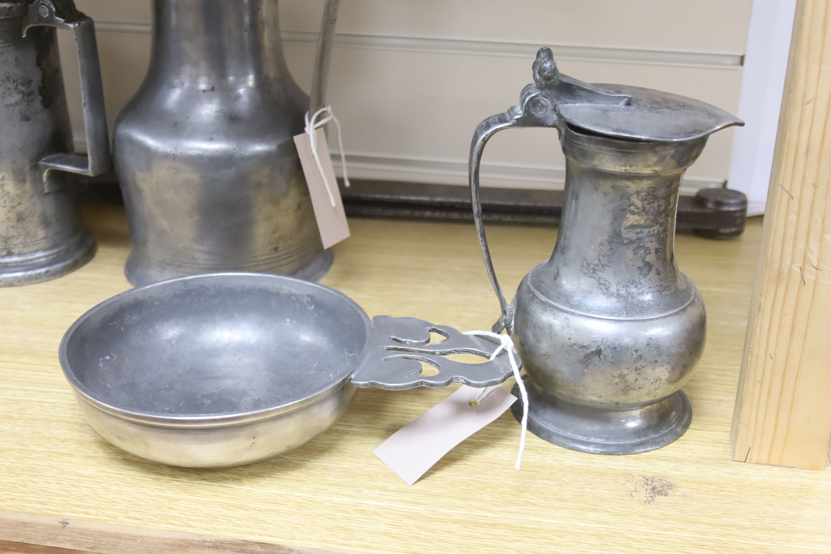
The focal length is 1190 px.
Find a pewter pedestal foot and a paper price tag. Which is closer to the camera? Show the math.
Pewter pedestal foot: at (165, 270), depth ~ 67.4 cm
Paper price tag: at (441, 431), depth ~ 54.8 cm
Comparison: 54.8 < 67.4
Answer: paper price tag
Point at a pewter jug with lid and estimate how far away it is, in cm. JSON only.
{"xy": [609, 264], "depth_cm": 53.0}
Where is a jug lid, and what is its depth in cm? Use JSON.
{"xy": [618, 108], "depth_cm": 51.5}
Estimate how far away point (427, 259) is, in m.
0.743
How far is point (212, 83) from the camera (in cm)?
64.4
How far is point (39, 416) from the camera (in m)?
0.574
